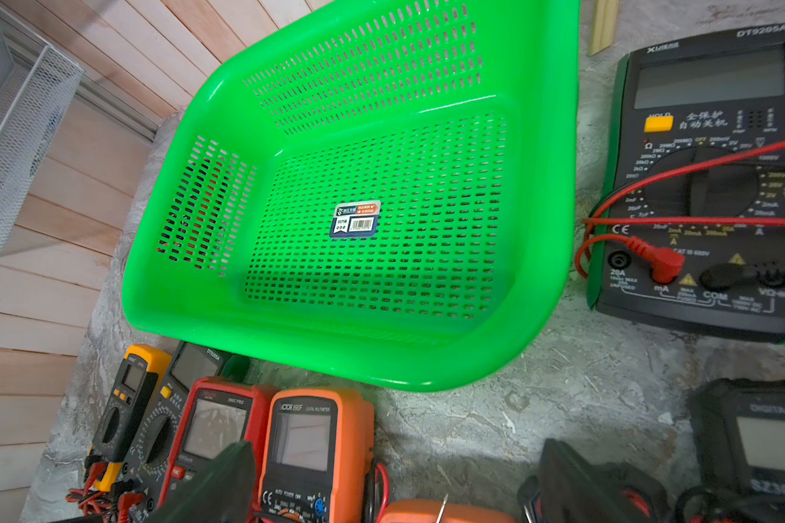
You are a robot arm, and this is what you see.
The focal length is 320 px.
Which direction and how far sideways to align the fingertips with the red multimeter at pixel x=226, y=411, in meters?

0.137 meters to the left, more or less.

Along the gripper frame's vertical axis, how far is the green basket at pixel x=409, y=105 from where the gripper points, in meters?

For the arm to point straight at the green basket at pixel x=409, y=105, its up/down shift in the gripper's own frame is 0.092 meters up.

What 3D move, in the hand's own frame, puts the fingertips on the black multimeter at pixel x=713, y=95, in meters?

In the end effector's own frame, reaching the black multimeter at pixel x=713, y=95 takes a move of 0.174 meters to the right, 0.095 meters up and 0.141 meters forward.

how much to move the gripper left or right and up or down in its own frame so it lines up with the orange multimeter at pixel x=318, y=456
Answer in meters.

It's 0.054 meters to the left and 0.100 meters down.

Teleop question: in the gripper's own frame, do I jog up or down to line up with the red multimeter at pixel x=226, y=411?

To aim directly at the red multimeter at pixel x=226, y=411, the end effector must shift, in its own frame, down.

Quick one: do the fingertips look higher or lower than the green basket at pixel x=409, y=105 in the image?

The fingertips are lower in the image.

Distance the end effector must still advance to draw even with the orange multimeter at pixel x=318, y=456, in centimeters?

Something like 7.4 centimeters.

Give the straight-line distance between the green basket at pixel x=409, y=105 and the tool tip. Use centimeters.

Approximately 29.8 centimeters.

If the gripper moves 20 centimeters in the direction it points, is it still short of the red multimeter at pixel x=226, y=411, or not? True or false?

false

